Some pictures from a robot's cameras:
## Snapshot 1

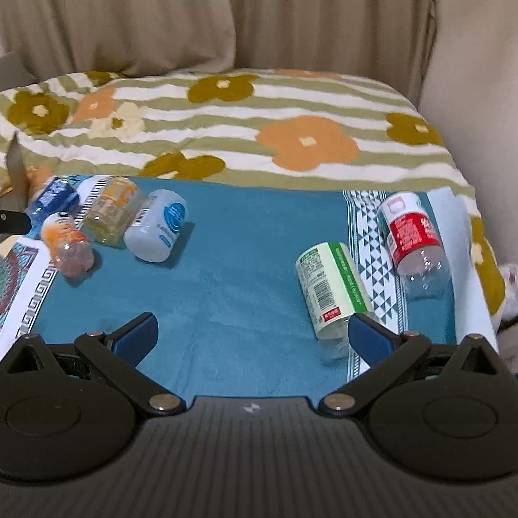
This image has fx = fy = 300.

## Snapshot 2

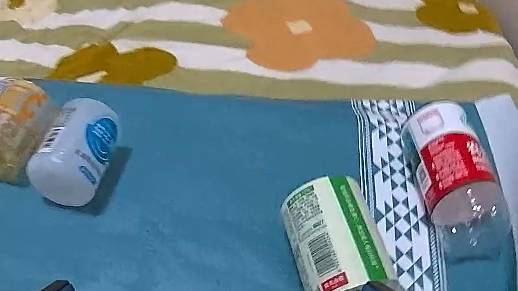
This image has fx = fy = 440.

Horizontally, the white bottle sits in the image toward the left.
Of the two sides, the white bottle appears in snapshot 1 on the left.
